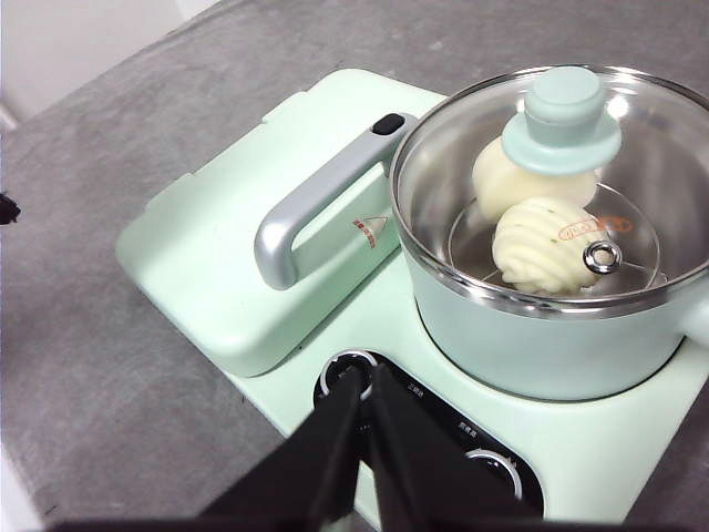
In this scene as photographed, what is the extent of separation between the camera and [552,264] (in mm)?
233

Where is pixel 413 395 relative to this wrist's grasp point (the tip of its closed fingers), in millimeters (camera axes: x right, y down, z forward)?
(27, 42, 150)

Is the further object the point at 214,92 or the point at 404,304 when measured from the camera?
the point at 214,92

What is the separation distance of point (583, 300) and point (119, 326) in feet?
1.237

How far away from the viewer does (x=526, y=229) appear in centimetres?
24.7

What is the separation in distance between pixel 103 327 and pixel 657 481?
418 mm

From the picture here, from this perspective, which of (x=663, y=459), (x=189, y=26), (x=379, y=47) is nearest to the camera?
(x=663, y=459)

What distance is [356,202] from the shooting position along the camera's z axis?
1.026ft

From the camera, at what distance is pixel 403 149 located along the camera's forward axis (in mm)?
266

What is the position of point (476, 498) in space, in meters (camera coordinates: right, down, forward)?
(0.016, 0.033, 0.070)

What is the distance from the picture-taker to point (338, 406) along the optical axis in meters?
0.099

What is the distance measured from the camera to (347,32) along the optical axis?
67.1cm

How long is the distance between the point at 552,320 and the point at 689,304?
0.056 meters

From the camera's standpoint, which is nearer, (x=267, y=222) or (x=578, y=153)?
(x=578, y=153)

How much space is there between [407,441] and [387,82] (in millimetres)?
371

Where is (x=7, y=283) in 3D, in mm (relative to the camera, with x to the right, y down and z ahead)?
(-350, 19, 493)

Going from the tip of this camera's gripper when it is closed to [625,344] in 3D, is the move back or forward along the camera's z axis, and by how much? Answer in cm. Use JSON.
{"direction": "forward", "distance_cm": 8.7}

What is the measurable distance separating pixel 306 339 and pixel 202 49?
58.9 cm

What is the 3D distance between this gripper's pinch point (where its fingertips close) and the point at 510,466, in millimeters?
134

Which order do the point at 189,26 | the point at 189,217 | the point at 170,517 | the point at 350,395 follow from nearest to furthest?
1. the point at 350,395
2. the point at 170,517
3. the point at 189,217
4. the point at 189,26

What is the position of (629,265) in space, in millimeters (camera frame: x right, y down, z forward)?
(140, 1, 264)

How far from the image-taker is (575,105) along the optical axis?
199mm

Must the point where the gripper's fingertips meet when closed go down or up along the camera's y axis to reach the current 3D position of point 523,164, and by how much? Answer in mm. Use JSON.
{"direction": "up", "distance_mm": 74}

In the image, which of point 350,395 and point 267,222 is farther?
point 267,222

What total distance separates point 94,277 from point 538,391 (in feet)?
1.337

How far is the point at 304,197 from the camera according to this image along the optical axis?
0.940 feet

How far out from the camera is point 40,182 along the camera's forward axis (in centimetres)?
59.6
